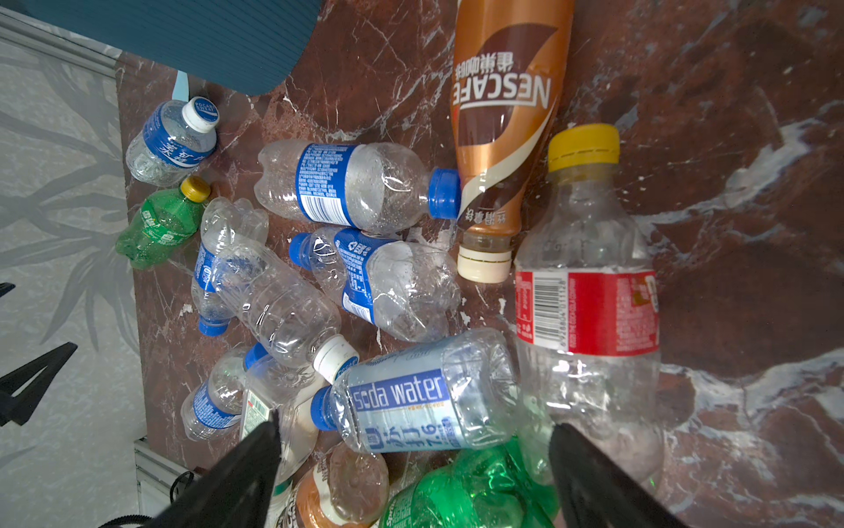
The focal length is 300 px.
Which is the narrower of the two in the real world, the green bottle at 165,222 or the white cap at 200,114?
the white cap

The blue-labelled bottle at 432,397 is where the green bottle at 165,222 needs to go. Does it have to move closer to the camera or farther from the camera?
closer

In this image, would the green bottle at 165,222 be right or left of the blue-labelled bottle at 432,397?
left

